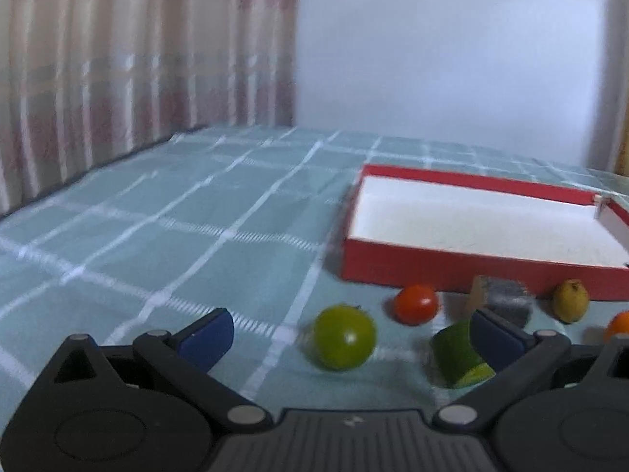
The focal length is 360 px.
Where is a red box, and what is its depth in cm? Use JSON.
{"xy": [460, 264], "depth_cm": 23.0}
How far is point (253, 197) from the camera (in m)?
0.38
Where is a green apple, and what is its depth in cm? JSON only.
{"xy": [345, 337], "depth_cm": 16.9}
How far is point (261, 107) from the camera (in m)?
1.31
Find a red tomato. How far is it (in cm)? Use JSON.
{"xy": [415, 304], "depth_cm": 20.9}
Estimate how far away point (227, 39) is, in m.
1.04
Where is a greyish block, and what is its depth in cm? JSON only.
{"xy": [501, 295], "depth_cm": 19.7}
